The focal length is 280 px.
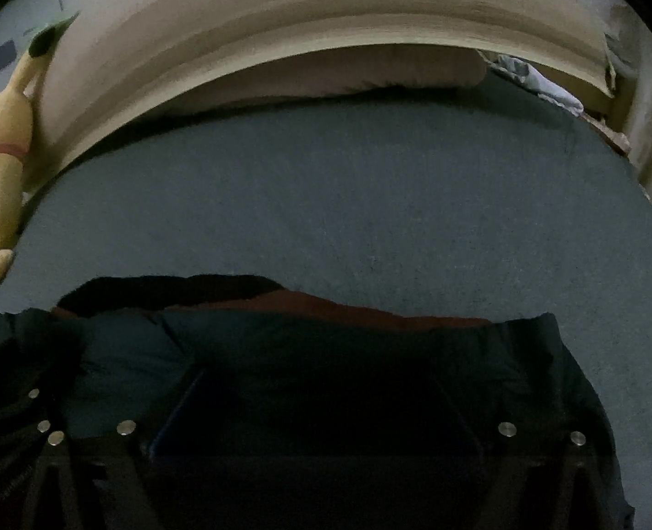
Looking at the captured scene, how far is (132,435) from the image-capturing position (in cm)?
5.9

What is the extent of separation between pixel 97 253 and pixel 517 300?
285 millimetres

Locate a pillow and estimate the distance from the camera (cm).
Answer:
[335,78], 29.4 cm

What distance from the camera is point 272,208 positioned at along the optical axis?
17.5cm

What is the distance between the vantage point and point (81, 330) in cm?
11.7

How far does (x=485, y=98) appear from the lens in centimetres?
31.3

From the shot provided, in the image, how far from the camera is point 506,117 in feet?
0.895

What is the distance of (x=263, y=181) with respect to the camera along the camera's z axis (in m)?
0.194

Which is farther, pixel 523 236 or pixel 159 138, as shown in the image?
pixel 159 138

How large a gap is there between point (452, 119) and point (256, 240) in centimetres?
24.3

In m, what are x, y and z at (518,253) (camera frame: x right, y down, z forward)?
(0.116, -0.009, 0.142)

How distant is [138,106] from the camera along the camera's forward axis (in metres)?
0.267

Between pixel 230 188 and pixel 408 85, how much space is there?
0.286 m

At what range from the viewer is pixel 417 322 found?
0.126 metres

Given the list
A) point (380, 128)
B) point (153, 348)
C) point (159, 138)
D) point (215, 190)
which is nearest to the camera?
point (153, 348)

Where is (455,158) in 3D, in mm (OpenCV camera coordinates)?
(105, -89, 203)

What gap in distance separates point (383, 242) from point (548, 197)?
0.160 meters

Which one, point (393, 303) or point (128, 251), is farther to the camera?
point (128, 251)
